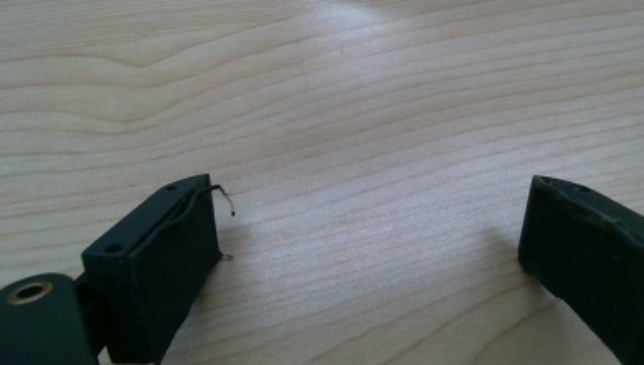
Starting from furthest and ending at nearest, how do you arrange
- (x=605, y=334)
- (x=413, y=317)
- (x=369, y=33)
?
(x=369, y=33) > (x=413, y=317) > (x=605, y=334)

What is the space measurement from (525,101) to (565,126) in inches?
0.59

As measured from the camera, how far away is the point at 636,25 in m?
0.14

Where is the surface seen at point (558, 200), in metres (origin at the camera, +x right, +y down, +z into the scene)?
(0.051, 0.004, 0.075)

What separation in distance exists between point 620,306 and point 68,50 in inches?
7.19

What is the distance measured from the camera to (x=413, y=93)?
12.4 cm

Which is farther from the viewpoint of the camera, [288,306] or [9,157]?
[9,157]

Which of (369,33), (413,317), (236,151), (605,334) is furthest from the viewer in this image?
(369,33)

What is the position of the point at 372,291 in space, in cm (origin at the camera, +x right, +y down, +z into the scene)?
(1.3, 2.9, 9.5)

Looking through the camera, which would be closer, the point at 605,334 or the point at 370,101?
the point at 605,334

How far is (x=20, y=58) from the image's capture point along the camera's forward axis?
0.450 feet

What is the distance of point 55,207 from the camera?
0.11 meters

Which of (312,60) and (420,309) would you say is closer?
(420,309)

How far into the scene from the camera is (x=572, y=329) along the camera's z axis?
8.8 cm

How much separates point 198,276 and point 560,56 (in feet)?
0.47

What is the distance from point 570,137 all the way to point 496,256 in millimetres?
51

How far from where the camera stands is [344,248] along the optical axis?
100 mm

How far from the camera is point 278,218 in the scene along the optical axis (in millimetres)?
105

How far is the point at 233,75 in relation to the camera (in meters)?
0.13

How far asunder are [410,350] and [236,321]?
45mm

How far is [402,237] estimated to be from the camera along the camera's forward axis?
101 mm

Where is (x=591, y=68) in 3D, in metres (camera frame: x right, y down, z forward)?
(0.098, -0.041, 0.127)
